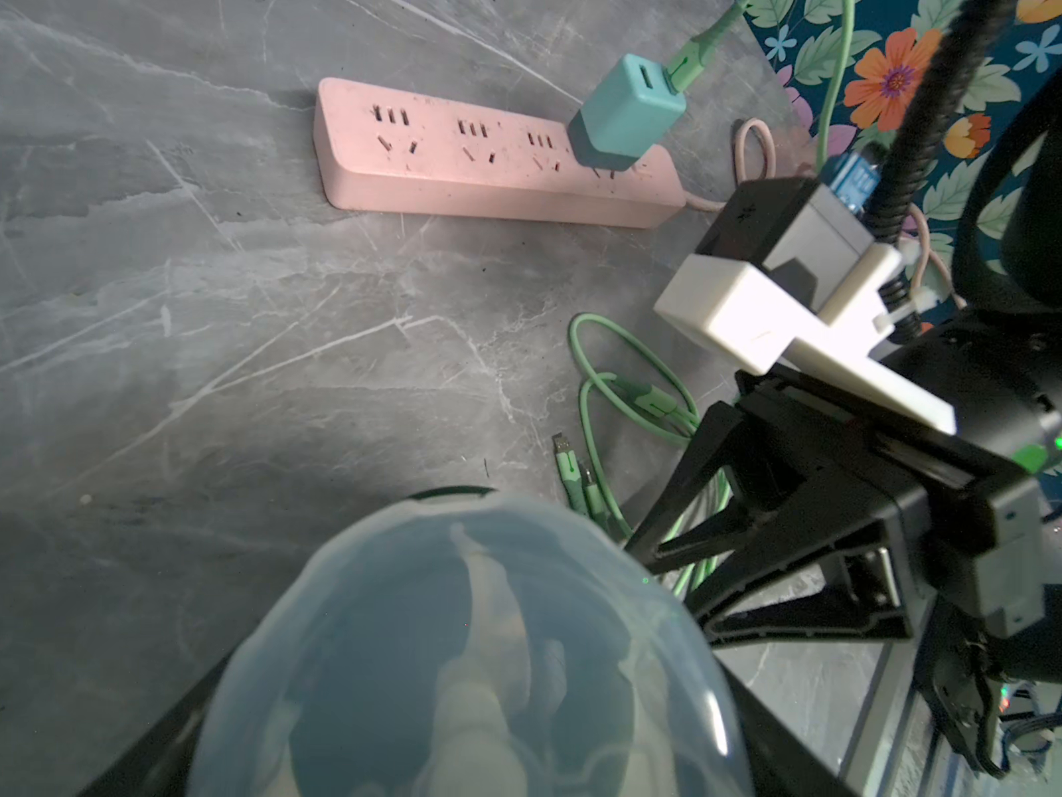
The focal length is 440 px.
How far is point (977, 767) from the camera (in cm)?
29.3
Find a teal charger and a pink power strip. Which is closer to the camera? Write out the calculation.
Teal charger: at (631, 109), depth ≈ 22.1 cm
Pink power strip: at (415, 153), depth ≈ 20.0 cm
Comparison: 20.0 < 22.1
Closer to the camera: pink power strip
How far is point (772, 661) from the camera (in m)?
0.254
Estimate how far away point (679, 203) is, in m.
0.294
